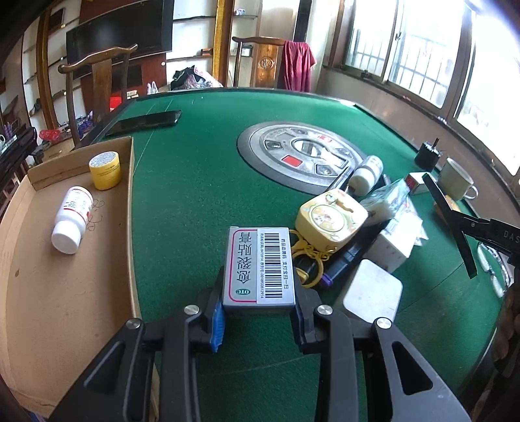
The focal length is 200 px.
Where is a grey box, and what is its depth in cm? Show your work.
Location: (260, 266)
Opposite edges: (225, 268), (292, 265)
Apparent size = √((292 − 225)² + (268 − 265)²) = 67 px
Actual size ≈ 3.2 cm
Depth = focal length × actual size / apparent size = 200 × 3.2 / 67 = 9.6 cm
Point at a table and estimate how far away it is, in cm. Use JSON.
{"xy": [201, 194], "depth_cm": 20.5}
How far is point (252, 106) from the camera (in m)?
0.419
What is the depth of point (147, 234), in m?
0.164
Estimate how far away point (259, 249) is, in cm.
9.8
